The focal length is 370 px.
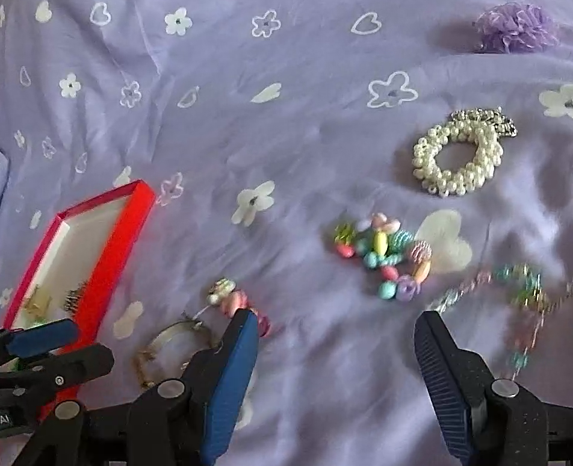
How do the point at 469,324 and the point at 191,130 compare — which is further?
the point at 191,130

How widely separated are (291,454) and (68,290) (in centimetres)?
34.5

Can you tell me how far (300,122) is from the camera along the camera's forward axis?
316mm

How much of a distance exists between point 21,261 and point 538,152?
26.90 inches

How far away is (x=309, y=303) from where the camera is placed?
0.207 m

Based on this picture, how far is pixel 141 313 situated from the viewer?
0.278 m

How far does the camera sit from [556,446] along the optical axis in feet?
0.182

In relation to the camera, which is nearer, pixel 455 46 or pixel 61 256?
pixel 455 46

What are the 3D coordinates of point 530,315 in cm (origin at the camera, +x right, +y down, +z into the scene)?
(10.7, 3.8, 13.6)

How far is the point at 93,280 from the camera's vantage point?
0.307 meters

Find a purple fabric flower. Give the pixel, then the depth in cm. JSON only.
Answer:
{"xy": [514, 27], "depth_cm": 23.0}

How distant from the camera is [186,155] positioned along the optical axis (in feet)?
1.306

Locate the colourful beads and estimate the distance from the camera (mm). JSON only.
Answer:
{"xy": [382, 253], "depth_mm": 195}

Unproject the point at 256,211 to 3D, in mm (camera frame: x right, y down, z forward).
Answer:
(-22, -16, 276)

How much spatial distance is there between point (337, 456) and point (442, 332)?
83 mm

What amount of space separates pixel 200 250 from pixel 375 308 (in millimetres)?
156

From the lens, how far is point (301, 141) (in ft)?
0.981

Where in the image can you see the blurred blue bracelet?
(518, 295)

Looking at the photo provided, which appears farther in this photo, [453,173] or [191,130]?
[191,130]

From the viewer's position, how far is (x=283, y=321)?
0.678ft
